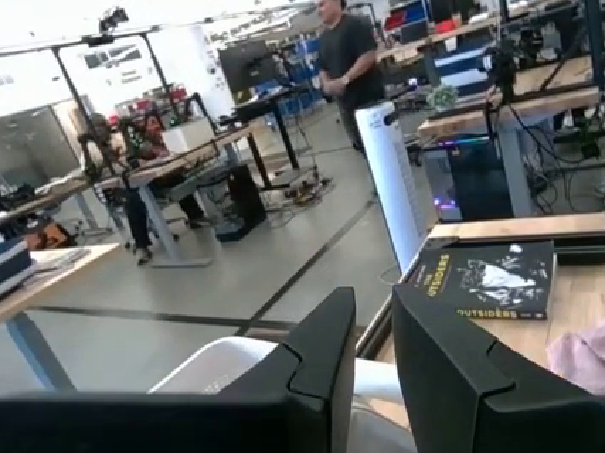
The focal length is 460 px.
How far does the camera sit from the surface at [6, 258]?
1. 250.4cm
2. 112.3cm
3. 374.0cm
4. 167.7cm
4
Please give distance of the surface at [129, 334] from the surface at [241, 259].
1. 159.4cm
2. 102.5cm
2
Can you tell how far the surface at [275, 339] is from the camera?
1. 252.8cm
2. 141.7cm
1
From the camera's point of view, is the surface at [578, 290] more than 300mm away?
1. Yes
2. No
1
